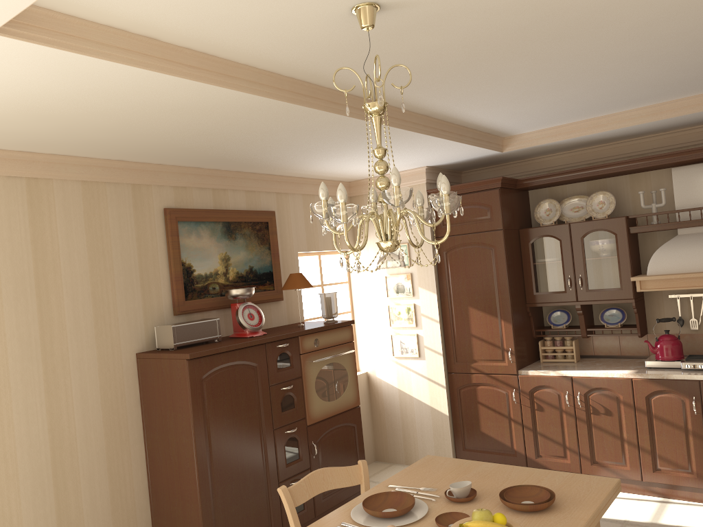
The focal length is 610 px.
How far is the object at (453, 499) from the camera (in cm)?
240.5
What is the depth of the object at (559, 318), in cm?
488.4
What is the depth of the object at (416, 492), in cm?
250.6
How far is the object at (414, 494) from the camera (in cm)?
247.4
